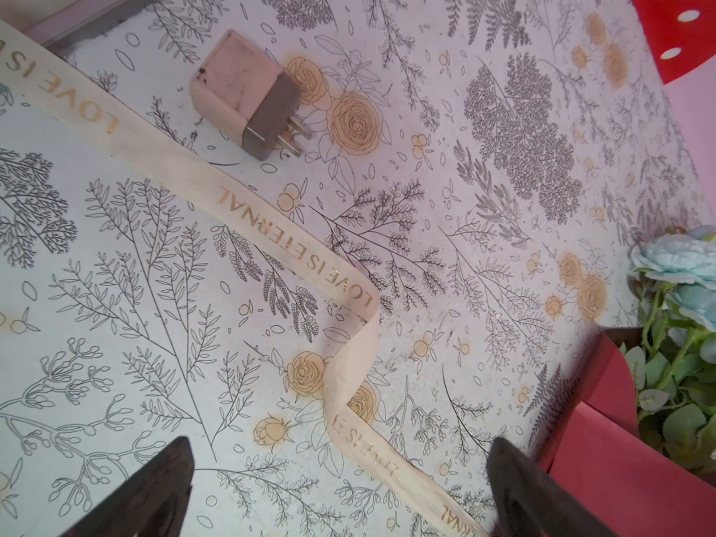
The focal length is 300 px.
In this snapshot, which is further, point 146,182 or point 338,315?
point 338,315

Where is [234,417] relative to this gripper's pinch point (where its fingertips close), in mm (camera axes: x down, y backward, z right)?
(29, -82, -69)

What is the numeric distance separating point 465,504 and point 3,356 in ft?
1.029

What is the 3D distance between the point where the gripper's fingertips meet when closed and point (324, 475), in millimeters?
130

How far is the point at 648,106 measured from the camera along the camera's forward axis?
34.9 centimetres

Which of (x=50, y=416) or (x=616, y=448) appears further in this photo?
(x=616, y=448)

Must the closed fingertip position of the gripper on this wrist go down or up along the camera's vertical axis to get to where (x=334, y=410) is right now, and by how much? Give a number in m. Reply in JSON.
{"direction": "down", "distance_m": 0.027}

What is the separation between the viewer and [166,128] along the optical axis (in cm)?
16.4

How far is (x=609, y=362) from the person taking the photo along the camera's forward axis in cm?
27.1

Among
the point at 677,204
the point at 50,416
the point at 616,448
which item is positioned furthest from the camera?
the point at 677,204

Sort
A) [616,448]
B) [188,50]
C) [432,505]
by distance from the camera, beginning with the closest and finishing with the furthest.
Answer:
[188,50]
[432,505]
[616,448]

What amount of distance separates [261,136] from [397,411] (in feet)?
0.632

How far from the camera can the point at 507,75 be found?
0.876 ft

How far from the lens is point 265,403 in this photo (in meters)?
0.182

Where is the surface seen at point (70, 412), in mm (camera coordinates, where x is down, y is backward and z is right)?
(69, -143, -148)

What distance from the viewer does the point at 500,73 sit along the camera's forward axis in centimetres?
26.4

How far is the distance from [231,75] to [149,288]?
0.114 metres

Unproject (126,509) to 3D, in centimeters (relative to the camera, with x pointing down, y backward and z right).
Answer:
(5.0, -6.1, -5.1)

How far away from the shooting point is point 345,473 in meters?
0.201

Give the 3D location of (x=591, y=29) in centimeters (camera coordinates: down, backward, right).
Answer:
(-21.4, -31.2, 22.4)

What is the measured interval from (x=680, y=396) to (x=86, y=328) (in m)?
0.501

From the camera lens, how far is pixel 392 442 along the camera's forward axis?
0.217 meters

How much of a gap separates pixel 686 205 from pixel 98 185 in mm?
571

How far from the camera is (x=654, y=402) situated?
0.306 metres

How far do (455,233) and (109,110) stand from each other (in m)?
0.231

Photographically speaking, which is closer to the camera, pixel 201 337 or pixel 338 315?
pixel 201 337

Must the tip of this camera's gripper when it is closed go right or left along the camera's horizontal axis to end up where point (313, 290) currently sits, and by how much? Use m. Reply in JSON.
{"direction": "left", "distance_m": 0.025}
